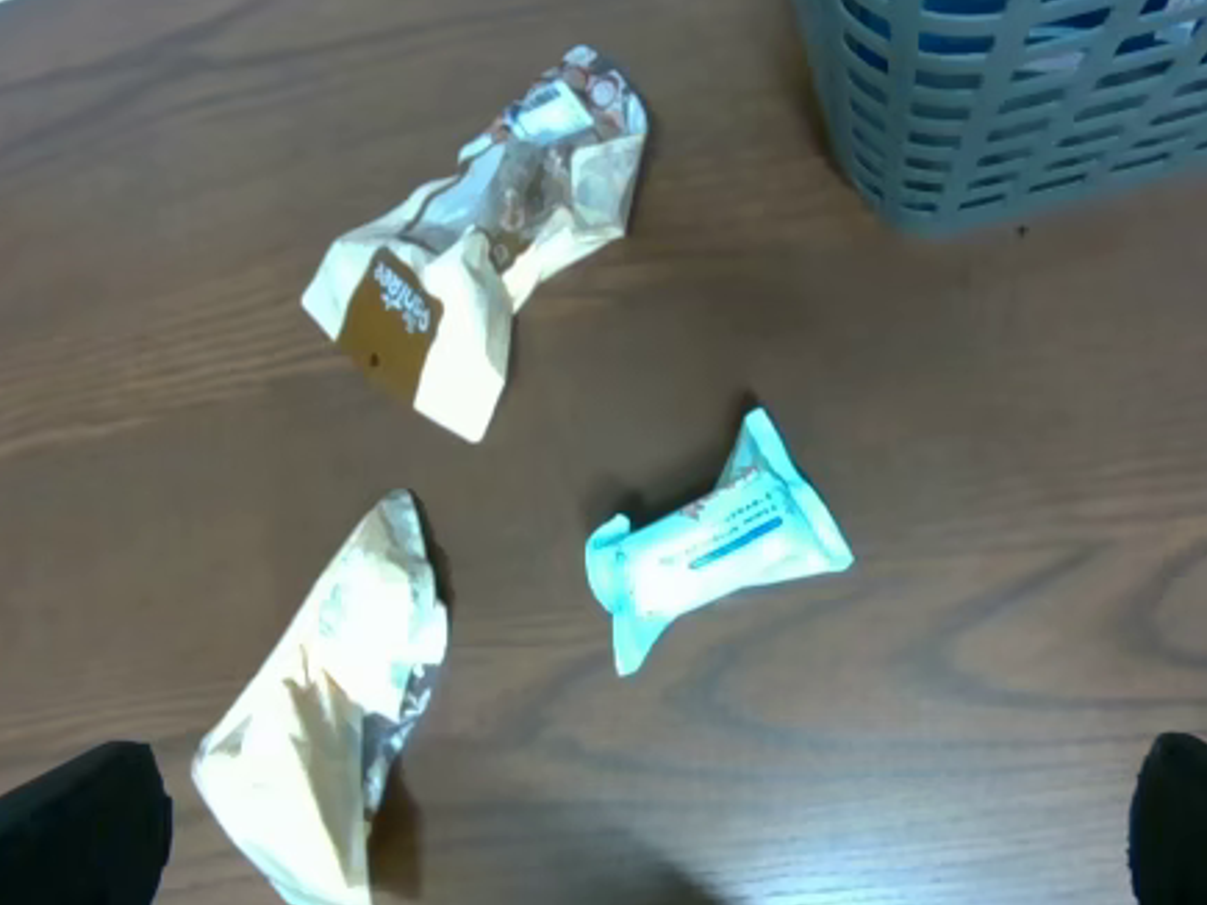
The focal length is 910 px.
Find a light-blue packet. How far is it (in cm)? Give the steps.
Location: (711, 542)
Endpoints: (591, 590), (808, 483)
Size in the image = √((808 - 591)² + (590 - 483)²) = 242 px
Physical size ≈ 11.7 cm
Distance from the camera = focal length × physical size / size in the image = 910 × 11.7 / 242 = 44.0 cm
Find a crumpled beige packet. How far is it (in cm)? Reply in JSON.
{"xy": [481, 242], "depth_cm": 47.4}
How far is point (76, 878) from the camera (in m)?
0.078
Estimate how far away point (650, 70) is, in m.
0.523
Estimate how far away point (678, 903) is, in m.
0.429
